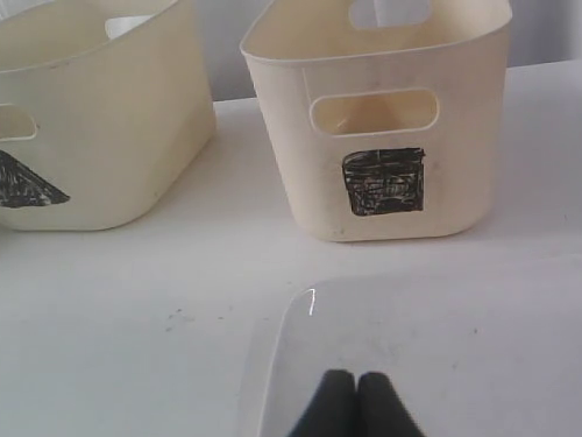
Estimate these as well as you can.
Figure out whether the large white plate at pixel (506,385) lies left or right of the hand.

Right for the large white plate at pixel (506,385).

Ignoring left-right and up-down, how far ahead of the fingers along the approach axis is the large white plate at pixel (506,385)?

Around 6.8 in to go.

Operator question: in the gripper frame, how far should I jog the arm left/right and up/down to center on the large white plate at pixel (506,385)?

It's 3.5 in right and 4.3 in down in the gripper's frame.

